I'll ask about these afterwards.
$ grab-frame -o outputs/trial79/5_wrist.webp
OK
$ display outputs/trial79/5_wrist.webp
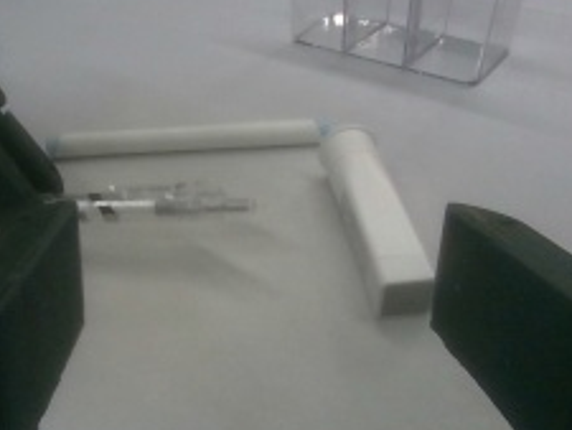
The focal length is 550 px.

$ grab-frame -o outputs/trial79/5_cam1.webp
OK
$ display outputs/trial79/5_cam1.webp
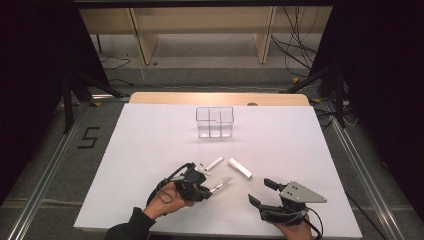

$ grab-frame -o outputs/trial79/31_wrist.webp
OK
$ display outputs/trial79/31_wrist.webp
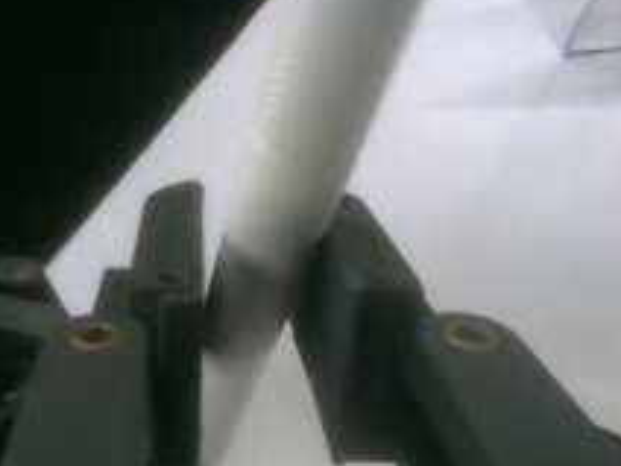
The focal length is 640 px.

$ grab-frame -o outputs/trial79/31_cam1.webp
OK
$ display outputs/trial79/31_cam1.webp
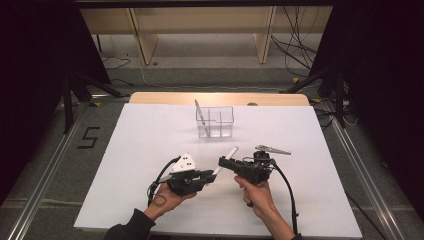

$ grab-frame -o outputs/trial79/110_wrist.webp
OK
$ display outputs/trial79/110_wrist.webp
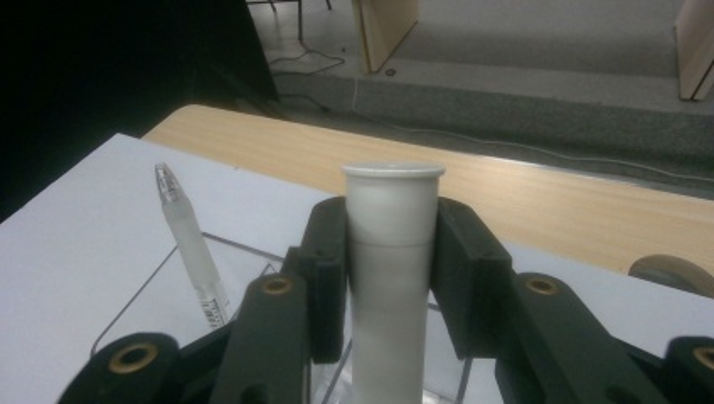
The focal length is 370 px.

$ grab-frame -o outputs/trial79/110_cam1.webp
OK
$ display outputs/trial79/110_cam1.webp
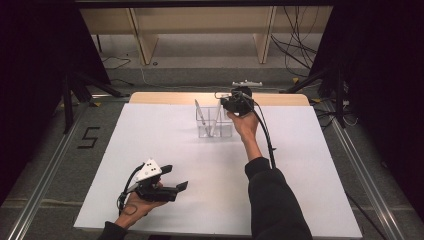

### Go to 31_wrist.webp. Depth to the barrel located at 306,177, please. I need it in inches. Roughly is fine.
3 inches

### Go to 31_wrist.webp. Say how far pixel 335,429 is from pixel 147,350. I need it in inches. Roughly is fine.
1 inch

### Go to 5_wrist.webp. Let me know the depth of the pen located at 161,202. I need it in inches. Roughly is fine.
9 inches

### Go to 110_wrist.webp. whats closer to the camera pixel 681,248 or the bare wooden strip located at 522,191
Pixel 681,248

